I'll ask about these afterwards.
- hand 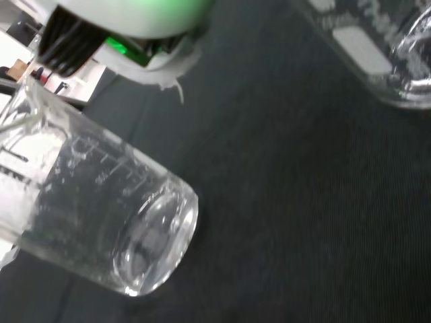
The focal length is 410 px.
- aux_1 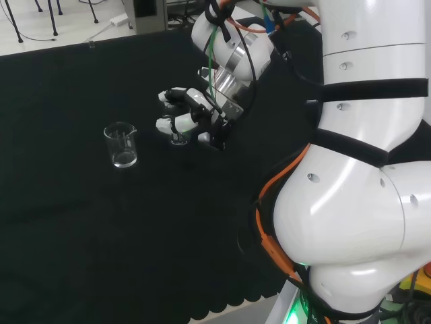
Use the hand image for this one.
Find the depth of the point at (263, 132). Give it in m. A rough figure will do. Around 0.21 m.
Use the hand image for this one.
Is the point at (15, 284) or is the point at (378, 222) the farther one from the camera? The point at (15, 284).
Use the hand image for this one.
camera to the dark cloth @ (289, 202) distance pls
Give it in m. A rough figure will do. Around 0.16 m.
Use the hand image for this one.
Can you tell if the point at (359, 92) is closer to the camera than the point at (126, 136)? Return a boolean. True
